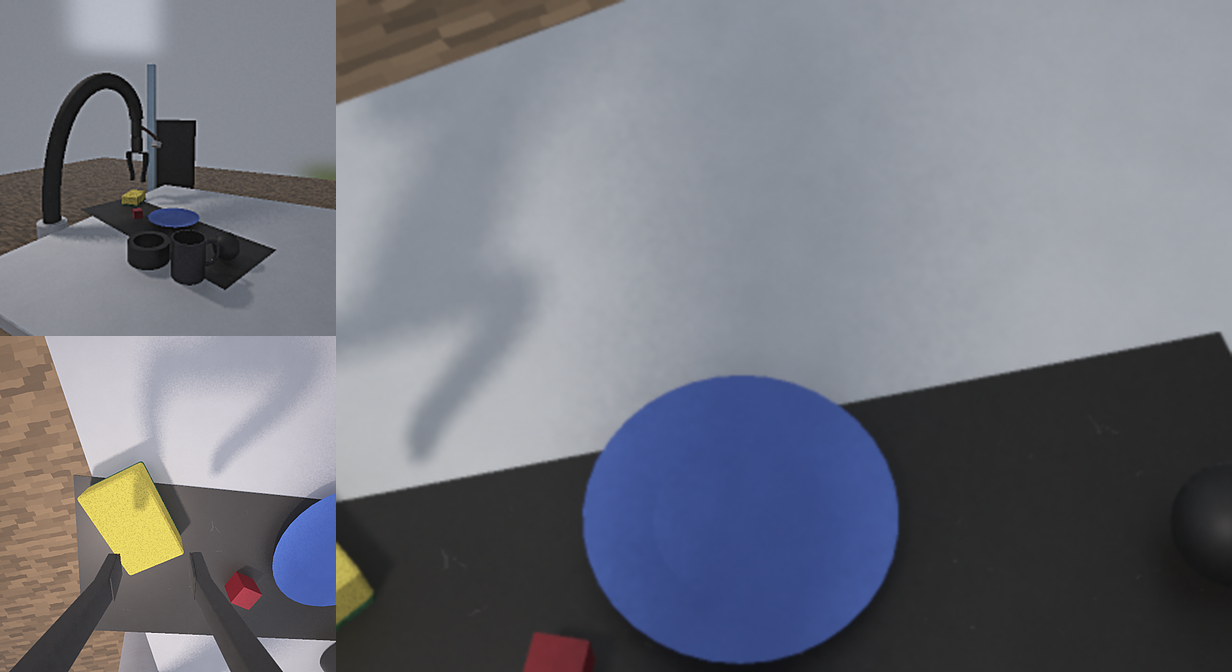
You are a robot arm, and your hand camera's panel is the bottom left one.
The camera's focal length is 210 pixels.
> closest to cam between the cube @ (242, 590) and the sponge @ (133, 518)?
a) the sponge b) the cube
a
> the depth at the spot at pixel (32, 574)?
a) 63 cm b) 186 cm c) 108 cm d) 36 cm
c
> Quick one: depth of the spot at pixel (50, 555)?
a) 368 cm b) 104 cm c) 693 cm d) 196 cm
b
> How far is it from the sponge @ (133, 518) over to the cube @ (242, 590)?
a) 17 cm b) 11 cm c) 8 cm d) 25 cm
a
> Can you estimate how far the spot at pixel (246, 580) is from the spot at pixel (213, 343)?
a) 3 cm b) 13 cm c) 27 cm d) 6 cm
c
